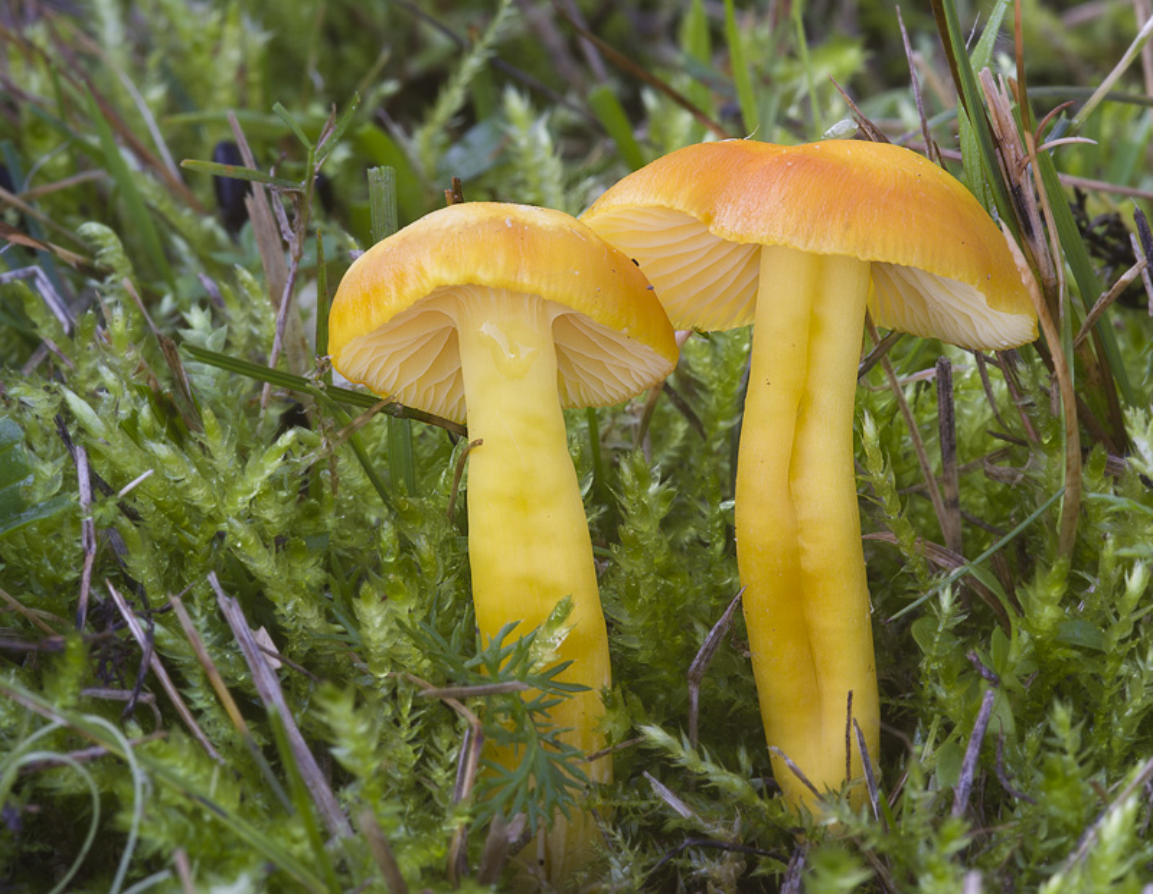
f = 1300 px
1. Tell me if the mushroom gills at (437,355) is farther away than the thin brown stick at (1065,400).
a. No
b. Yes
b.
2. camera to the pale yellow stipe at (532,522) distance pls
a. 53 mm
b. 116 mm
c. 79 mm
b.
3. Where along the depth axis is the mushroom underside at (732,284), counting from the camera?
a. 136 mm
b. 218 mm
a.
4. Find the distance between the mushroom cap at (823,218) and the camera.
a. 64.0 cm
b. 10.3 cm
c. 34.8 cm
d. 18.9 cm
b.
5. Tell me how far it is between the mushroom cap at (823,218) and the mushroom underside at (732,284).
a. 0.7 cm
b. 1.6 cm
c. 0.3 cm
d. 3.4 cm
d.
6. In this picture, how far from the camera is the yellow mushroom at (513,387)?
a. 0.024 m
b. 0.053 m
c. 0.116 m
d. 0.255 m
c.
